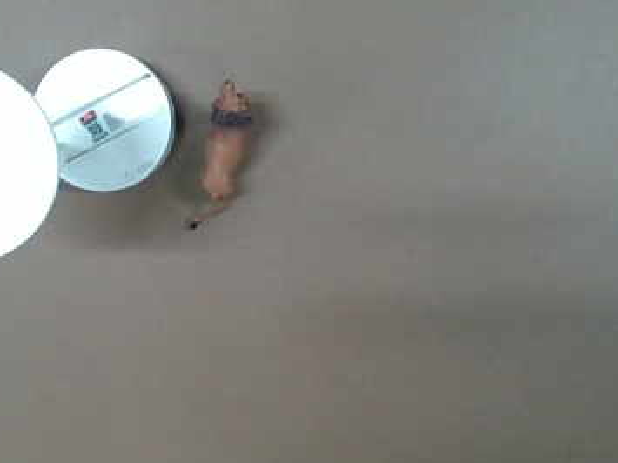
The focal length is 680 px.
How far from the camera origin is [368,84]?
59.7 cm

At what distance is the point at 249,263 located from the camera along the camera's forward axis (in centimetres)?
60.9

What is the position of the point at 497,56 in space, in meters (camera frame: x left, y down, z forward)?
(-0.159, -0.149, 0.605)

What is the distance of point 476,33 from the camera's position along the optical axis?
0.600 metres

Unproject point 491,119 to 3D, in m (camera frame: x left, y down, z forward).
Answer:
(-0.157, -0.097, 0.612)

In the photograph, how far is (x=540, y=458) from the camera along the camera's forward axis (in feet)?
2.170

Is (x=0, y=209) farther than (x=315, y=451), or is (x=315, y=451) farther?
(x=315, y=451)

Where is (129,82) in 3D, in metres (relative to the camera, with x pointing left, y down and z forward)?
(0.149, -0.123, 0.549)

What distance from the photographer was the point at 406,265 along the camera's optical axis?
2.044 feet

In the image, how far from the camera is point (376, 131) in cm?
60.4

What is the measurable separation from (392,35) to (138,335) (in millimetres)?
348

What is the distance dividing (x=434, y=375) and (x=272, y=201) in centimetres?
22.2

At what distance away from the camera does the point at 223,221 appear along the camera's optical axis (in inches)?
23.71

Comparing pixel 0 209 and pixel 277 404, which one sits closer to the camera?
pixel 0 209

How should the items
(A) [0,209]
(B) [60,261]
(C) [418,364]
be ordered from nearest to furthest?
(A) [0,209] → (B) [60,261] → (C) [418,364]

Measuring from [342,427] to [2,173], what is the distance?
1.322ft

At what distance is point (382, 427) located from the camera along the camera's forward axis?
642 mm

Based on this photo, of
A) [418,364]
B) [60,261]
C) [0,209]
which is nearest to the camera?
[0,209]

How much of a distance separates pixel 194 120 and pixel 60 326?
0.741 feet

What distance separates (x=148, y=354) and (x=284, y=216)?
17.9cm

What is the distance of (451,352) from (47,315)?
37.5 cm

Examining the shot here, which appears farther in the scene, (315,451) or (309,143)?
(315,451)

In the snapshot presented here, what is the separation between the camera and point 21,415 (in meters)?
0.610
